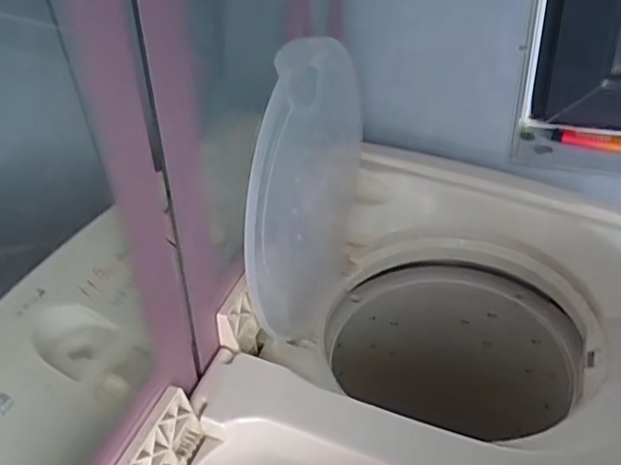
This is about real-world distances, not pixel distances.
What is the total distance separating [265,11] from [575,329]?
480mm

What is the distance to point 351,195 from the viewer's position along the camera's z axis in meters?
0.704

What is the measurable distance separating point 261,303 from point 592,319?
0.332 metres

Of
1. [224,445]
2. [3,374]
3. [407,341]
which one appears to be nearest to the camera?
[3,374]

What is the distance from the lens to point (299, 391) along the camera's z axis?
47.3 centimetres

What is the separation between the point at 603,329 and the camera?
0.563 metres

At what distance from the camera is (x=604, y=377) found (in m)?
0.523

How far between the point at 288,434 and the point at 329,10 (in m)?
0.363

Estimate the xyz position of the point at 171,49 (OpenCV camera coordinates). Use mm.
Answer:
(-184, -243, 833)

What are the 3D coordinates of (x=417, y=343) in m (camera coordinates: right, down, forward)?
(0.134, 0.140, 0.786)

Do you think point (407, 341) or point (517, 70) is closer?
point (517, 70)

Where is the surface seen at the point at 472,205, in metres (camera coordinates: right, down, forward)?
(0.176, -0.029, 0.681)

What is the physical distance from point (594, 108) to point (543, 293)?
236 millimetres

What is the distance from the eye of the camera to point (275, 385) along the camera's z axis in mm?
476

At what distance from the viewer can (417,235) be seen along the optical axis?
0.698m

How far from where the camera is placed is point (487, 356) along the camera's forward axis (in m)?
0.777

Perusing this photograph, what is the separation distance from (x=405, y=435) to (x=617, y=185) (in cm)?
41.9

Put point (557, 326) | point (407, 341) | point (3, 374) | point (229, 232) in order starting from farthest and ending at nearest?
point (407, 341) > point (557, 326) > point (229, 232) > point (3, 374)

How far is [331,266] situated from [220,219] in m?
0.151

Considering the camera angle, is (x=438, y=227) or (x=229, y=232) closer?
(x=229, y=232)

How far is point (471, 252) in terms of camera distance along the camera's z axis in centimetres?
70.4

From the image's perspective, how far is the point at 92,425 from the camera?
41.9 centimetres
